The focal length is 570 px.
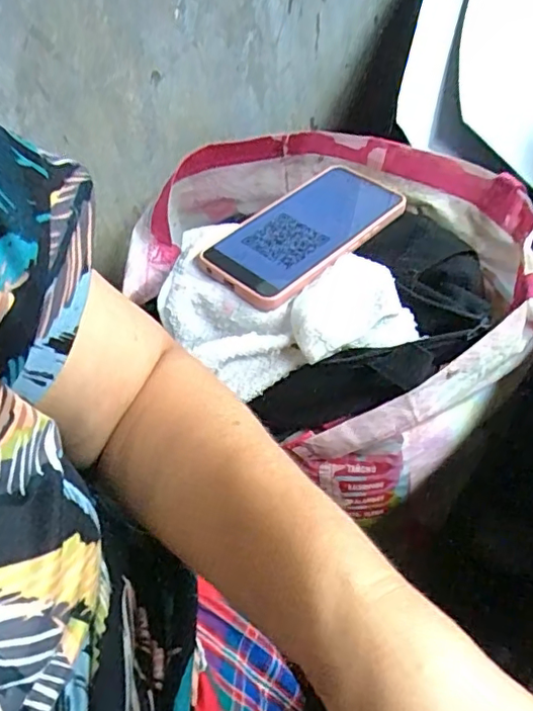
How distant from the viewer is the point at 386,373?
35.9cm

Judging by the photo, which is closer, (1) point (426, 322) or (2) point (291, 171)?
(1) point (426, 322)

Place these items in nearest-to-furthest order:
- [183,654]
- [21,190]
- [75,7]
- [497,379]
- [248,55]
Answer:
[21,190] < [183,654] < [497,379] < [75,7] < [248,55]

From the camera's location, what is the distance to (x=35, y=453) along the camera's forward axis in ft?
0.692

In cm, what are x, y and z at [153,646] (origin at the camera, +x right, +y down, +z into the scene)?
(-5.6, 14.4, 27.2)

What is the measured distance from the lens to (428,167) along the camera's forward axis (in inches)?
19.51

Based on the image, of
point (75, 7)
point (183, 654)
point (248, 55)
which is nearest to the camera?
point (183, 654)

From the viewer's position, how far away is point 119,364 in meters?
0.267

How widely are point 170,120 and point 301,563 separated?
1.923ft

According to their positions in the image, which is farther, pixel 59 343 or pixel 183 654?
pixel 183 654

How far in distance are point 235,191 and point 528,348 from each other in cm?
30.9

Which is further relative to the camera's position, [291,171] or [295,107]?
[295,107]

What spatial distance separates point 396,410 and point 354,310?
0.071 m

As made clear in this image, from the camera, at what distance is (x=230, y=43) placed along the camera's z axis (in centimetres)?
67.8

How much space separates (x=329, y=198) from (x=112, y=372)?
0.277 meters

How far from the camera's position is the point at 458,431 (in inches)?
15.84

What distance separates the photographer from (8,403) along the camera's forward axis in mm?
194

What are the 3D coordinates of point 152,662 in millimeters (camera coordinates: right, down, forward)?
(-55, 149, 267)

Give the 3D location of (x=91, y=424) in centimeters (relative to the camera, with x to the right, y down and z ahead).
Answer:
(-8.3, 3.3, 26.8)

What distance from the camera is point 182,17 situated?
0.598 m

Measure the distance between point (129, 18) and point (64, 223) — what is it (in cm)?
42.4

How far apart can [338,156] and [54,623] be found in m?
0.463

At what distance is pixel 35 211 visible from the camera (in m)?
0.211
